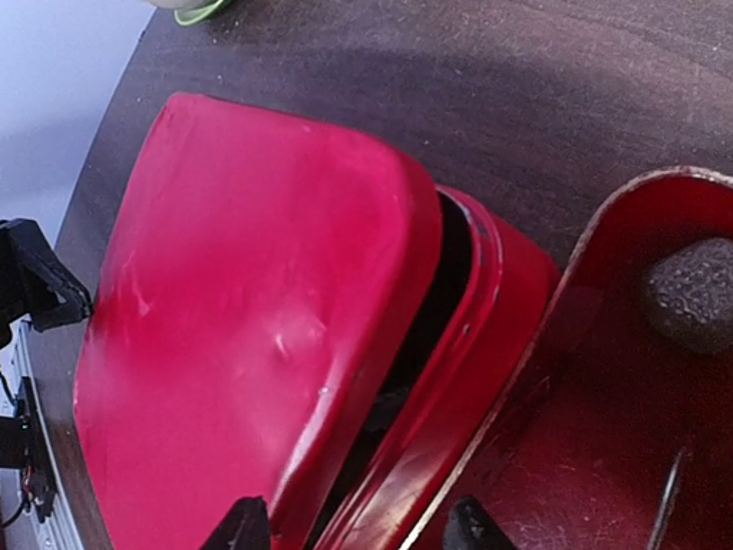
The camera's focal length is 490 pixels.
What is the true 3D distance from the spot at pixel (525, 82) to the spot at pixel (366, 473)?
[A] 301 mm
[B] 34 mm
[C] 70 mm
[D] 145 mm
[D] 145 mm

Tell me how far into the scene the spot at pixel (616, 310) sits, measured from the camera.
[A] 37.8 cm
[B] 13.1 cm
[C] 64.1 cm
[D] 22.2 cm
[B] 13.1 cm

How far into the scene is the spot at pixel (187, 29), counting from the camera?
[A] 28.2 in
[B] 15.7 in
[B] 15.7 in

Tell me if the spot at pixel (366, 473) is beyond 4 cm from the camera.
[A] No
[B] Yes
[B] Yes

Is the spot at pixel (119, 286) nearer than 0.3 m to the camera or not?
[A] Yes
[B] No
[A] Yes

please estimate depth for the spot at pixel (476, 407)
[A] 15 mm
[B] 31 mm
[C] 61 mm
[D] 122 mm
[D] 122 mm

